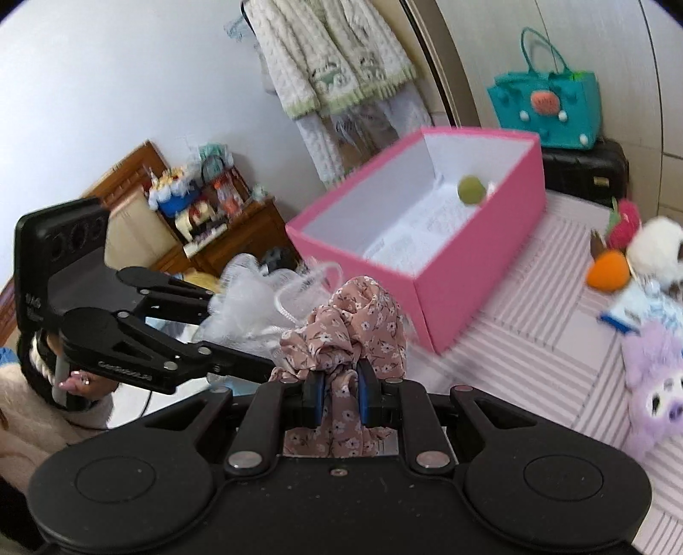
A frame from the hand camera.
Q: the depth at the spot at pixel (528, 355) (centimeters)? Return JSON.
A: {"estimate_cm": 25.2}
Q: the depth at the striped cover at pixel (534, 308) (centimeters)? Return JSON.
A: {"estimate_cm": 28.2}
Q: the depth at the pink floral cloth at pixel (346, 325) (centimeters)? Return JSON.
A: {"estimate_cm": 14.8}
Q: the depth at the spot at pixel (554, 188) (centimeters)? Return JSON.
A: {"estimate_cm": 73.5}
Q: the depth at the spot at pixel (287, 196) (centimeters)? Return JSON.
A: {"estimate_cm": 174.4}
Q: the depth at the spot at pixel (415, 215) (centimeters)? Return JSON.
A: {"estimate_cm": 47.6}
